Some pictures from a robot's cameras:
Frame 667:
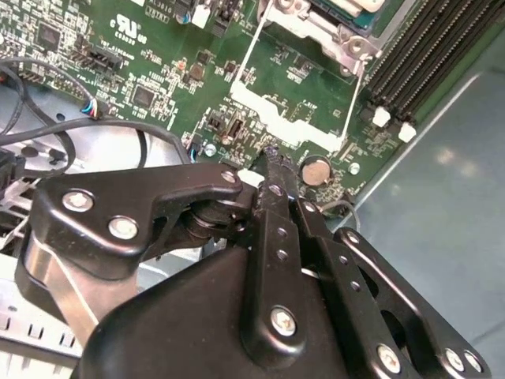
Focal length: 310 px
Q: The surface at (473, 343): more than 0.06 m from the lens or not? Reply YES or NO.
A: YES
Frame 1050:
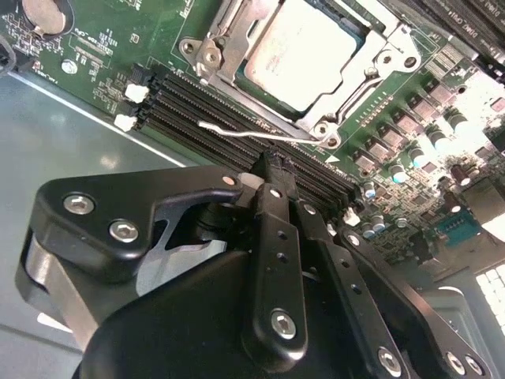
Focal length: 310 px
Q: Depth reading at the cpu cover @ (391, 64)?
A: Roughly 0.146 m.
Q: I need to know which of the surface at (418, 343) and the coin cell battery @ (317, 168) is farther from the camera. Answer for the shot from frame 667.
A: The coin cell battery @ (317, 168) is farther.
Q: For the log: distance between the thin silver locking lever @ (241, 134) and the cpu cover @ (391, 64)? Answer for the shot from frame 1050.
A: They're about 0.085 m apart.
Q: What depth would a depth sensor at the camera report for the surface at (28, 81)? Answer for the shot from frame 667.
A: The surface at (28, 81) sits about 0.198 m away.
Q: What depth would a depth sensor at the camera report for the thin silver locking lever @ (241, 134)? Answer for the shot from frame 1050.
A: I'd estimate 0.183 m.
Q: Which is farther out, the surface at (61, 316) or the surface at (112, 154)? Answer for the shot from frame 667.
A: The surface at (112, 154), by depth.
